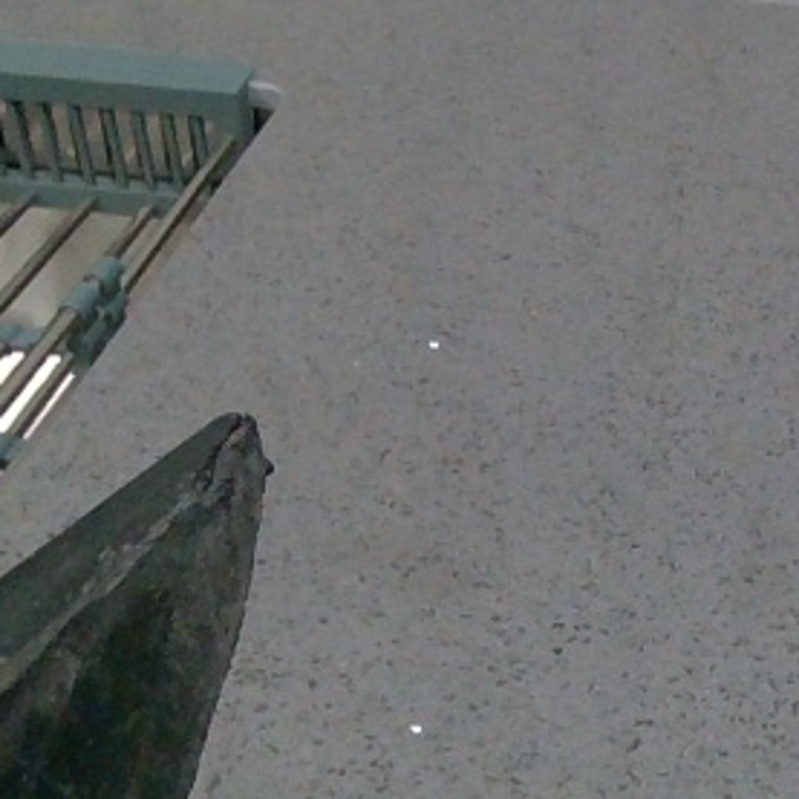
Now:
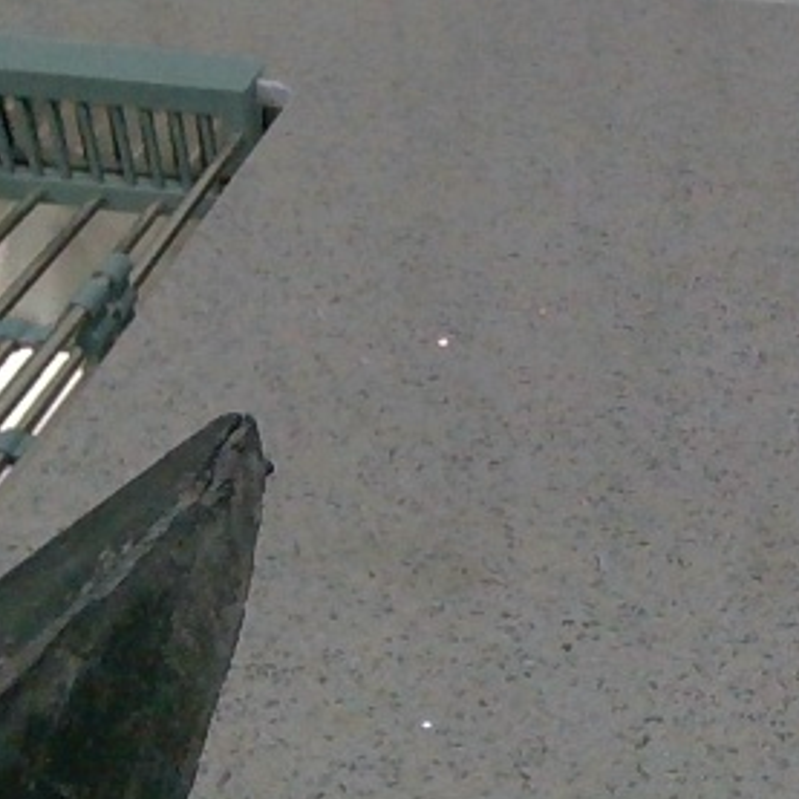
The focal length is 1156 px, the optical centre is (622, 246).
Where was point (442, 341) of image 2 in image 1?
[434, 344]
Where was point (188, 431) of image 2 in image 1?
[184, 433]
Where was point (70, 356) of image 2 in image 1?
[61, 359]
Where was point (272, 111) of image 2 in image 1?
[264, 112]
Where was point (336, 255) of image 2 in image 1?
[327, 257]
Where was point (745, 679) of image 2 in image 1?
[736, 682]
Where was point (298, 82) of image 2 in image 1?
[290, 83]
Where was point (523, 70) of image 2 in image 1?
[516, 72]
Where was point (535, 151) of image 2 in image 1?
[527, 152]
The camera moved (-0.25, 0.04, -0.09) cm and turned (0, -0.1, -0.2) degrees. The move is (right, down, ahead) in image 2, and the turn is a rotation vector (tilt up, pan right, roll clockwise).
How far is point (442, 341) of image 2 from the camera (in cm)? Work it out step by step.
Match in image 1: (434, 344)
Lens distortion: small
Without the rotation = (434, 344) rotated by (0, 0.1, 0.2) degrees = (436, 343)
Parallax in x = 436 − 442 = -6 px, too small to triangulate
Depth by eye ≈ 44.7 cm
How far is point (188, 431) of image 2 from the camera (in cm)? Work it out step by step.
Match in image 1: (184, 433)
Lens distortion: small
Without the rotation = (184, 433) rotated by (0, 0.1, 0.2) degrees = (186, 431)
Parallax in x = 186 − 188 = -2 px, too small to triangulate
Depth by eye ≈ 39.9 cm
